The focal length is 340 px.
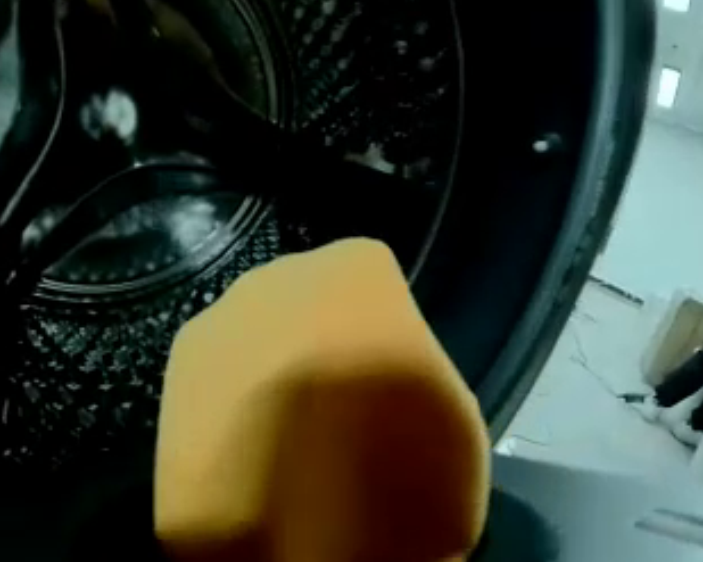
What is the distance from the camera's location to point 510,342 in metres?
0.21

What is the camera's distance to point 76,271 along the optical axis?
39.0cm

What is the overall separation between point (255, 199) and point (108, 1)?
1.168ft

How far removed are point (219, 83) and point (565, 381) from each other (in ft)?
6.84

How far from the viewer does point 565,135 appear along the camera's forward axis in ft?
0.54

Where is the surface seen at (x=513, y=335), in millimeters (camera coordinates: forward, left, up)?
(205, -100, -34)

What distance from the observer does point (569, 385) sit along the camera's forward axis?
5.624ft

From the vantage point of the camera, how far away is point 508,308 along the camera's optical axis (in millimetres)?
208

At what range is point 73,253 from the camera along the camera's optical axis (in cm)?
38.2

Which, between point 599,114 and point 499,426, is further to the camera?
point 499,426

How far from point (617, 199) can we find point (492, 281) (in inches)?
4.73

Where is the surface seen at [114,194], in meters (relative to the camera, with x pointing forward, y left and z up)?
(0.401, 0.327, 0.119)

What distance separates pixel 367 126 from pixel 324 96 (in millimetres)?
101

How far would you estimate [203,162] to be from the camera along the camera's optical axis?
0.47 meters

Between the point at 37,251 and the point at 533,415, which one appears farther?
the point at 533,415

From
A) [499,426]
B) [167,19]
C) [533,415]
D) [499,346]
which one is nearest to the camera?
[499,346]

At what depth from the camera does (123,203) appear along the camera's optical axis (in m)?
0.41
